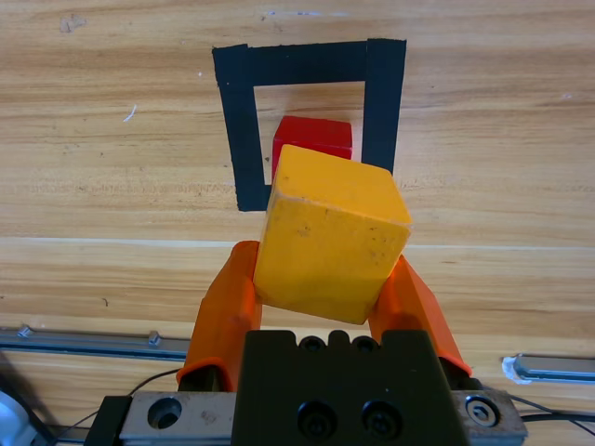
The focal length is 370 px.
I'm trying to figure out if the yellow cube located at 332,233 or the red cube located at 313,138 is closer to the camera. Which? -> yellow cube
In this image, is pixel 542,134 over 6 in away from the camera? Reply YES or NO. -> YES
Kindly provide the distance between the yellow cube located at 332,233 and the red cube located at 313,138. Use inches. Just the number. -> 3.6
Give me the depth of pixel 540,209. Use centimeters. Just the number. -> 23.0
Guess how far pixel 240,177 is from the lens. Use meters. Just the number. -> 0.239
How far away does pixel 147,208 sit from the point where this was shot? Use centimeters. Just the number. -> 26.2
